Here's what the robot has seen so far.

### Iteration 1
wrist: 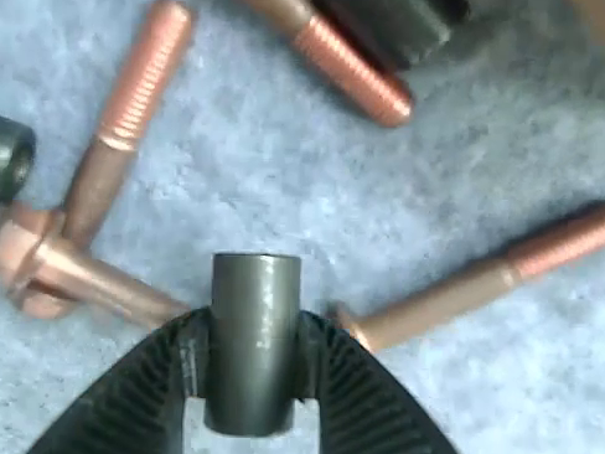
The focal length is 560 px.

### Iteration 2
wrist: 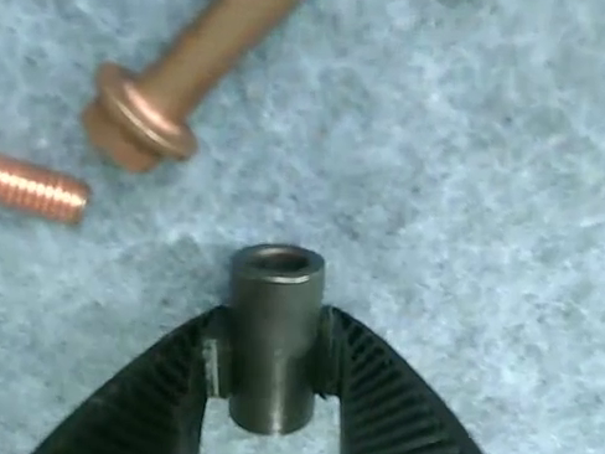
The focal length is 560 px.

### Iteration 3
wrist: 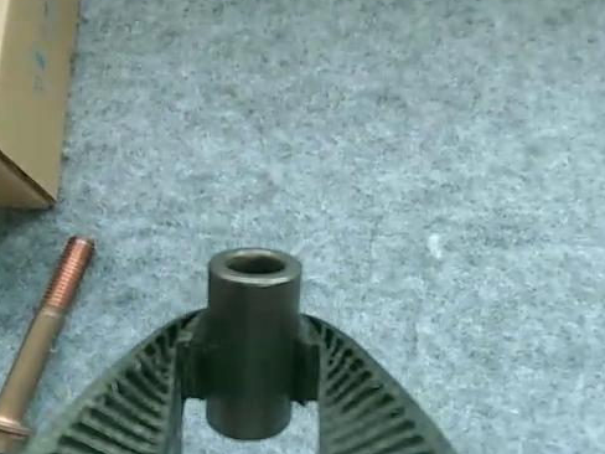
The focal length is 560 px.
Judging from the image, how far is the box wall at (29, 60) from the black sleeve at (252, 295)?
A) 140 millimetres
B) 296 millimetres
A
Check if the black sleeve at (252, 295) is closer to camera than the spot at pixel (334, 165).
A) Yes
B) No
A
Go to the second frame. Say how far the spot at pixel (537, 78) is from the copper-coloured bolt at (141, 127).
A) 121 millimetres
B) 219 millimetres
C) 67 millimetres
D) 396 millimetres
C
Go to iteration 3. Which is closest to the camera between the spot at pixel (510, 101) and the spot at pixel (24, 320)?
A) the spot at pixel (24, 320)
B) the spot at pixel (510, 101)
A
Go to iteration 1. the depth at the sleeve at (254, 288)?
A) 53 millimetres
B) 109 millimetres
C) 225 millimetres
B
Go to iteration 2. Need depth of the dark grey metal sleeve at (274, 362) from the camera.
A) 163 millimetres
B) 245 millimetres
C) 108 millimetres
C
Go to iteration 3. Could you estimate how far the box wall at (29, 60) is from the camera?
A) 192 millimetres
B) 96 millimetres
A
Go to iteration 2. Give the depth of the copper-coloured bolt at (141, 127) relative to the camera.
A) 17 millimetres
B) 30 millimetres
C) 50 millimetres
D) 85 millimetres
D
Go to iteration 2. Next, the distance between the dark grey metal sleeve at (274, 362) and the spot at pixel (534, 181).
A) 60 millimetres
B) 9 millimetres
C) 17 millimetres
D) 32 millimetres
A
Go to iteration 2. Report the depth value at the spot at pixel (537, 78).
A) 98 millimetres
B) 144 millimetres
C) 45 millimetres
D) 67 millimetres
A
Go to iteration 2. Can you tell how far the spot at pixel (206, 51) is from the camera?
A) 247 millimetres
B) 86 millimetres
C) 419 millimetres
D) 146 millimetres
B
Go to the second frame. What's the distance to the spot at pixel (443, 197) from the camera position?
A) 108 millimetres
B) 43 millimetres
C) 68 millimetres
A
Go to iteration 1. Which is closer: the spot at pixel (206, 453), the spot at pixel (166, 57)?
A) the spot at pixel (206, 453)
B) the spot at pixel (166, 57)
B
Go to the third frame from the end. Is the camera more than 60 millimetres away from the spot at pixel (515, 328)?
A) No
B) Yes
B
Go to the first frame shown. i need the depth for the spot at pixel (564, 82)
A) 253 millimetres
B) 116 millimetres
B
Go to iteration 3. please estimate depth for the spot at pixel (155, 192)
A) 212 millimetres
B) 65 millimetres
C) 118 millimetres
A
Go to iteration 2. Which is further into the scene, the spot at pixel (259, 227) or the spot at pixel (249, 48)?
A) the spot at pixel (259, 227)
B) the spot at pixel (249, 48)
A
